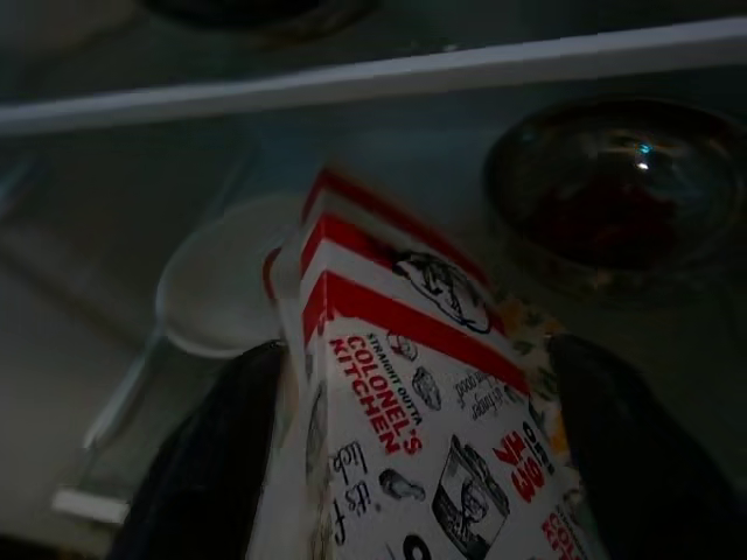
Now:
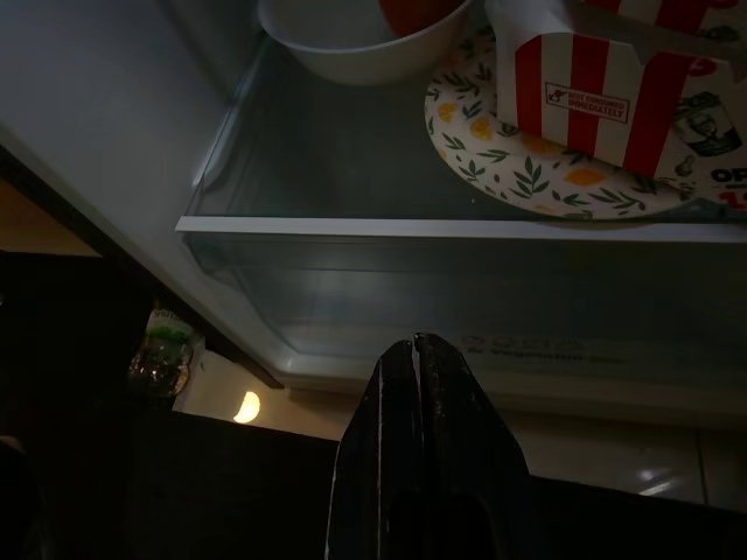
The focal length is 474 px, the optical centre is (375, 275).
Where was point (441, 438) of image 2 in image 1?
on the gripper
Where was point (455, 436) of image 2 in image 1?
on the gripper
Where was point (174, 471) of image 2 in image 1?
out of view
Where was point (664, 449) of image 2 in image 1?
out of view
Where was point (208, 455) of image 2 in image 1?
out of view
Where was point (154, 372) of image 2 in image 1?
out of view
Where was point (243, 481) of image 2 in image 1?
out of view
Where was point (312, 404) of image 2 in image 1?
out of view
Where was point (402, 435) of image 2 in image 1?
on the gripper
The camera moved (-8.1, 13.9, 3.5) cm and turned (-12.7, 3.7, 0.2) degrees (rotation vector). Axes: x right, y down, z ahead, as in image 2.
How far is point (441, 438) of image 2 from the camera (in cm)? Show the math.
In image 1: it moves with the camera, so can't triangulate
Depth by eye ≈ 7.3 cm
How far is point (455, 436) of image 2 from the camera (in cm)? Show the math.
In image 1: it moves with the camera, so can't triangulate
Depth by eye ≈ 7.3 cm
